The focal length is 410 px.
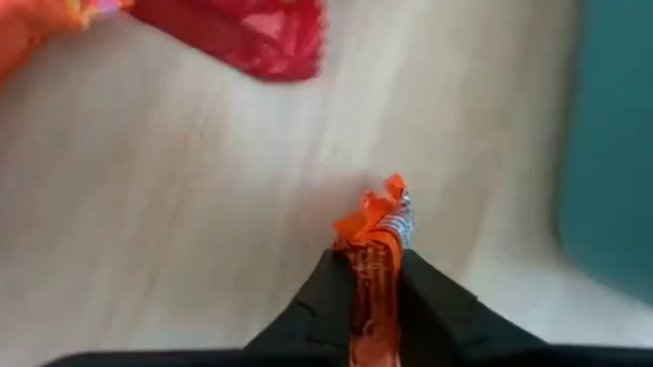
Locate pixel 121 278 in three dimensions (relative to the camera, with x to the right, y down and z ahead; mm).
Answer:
(-50, 23, 99)

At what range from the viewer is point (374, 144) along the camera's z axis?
12.1 cm

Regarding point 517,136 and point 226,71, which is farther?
point 517,136

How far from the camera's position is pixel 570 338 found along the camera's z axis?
0.153 meters

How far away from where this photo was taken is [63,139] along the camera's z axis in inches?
3.70

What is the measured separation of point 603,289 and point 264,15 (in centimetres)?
16.2

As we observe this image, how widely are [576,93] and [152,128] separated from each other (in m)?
0.134

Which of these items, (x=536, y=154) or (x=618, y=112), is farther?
(x=536, y=154)

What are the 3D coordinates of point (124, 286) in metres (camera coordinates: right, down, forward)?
(-0.050, 0.026, 0.099)

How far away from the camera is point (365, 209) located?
106mm

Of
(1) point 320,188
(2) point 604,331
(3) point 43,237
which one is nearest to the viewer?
(3) point 43,237

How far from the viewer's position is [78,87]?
9.5 cm

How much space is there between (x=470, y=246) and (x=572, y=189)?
0.125 ft

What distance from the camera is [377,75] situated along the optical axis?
0.121 m

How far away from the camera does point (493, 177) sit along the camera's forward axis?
0.448 feet

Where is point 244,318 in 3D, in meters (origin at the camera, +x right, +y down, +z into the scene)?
(-0.022, 0.037, 0.110)

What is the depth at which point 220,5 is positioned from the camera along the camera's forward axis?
0.305 ft

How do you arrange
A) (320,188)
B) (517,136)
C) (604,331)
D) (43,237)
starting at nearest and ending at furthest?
(43,237) < (320,188) < (517,136) < (604,331)

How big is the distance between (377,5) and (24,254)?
0.111 meters

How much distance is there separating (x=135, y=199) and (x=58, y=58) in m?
0.036

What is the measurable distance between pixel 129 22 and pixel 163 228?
0.050 meters

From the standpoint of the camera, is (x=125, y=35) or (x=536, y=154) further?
(x=536, y=154)

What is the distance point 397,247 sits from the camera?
0.096 meters
